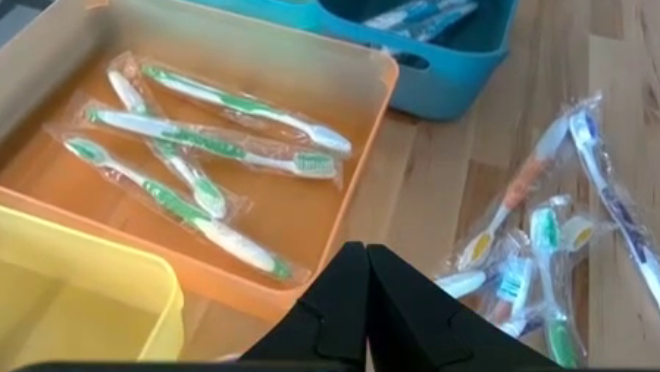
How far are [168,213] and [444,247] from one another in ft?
0.601

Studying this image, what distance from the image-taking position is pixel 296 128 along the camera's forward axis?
0.345m

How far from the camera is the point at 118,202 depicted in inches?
12.55

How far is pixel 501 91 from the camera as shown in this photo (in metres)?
0.403

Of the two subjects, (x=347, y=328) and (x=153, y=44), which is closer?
(x=347, y=328)

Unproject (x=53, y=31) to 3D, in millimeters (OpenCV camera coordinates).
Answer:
(-205, -115, 347)

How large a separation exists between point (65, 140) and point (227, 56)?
0.445ft

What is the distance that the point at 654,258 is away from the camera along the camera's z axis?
308mm

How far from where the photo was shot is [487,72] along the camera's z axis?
32.7 cm

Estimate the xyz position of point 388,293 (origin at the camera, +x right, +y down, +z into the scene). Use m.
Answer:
(0.010, 0.018, 0.080)

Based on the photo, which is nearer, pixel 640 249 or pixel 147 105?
pixel 640 249

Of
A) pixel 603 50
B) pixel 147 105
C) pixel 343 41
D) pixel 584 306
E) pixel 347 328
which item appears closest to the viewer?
pixel 347 328

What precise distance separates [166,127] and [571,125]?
1.007 feet

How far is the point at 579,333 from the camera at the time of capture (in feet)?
0.928

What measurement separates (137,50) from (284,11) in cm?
13.5

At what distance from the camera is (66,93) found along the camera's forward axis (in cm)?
36.5

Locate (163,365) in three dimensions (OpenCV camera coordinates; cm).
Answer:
(-1.3, 1.4, 3.7)

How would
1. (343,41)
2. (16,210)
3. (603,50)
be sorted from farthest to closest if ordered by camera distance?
(603,50) > (343,41) > (16,210)

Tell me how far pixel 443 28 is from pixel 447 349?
15.30 inches

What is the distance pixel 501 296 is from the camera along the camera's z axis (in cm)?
27.6

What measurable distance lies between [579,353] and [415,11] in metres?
0.288

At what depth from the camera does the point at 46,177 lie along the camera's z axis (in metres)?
0.326

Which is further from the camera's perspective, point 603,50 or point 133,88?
point 603,50
